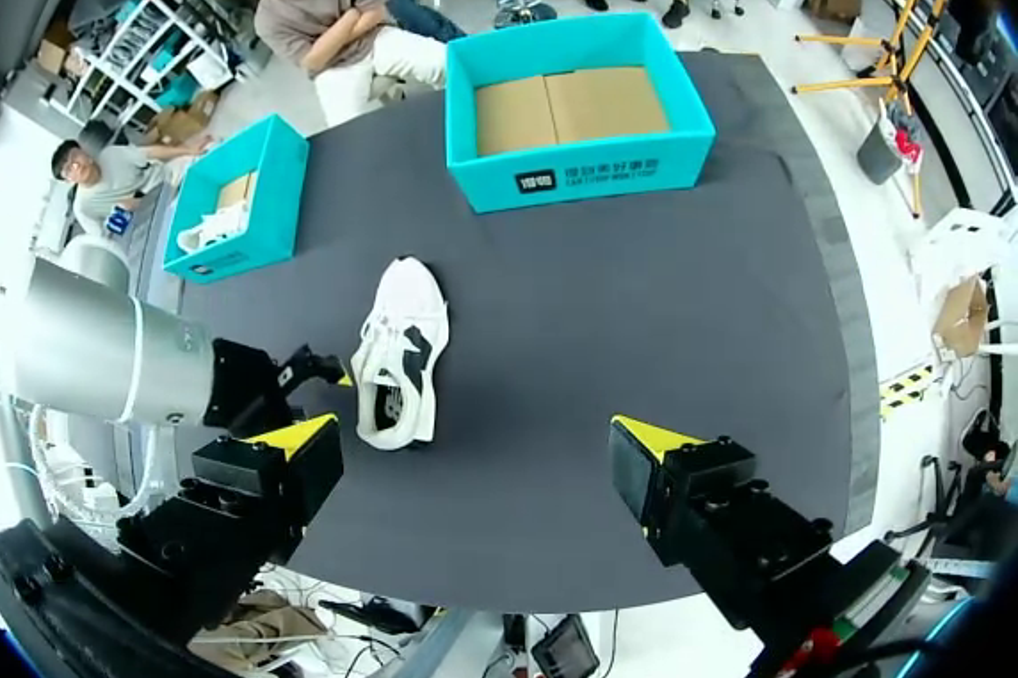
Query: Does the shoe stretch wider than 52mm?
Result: yes
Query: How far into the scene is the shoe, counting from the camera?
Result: about 497mm
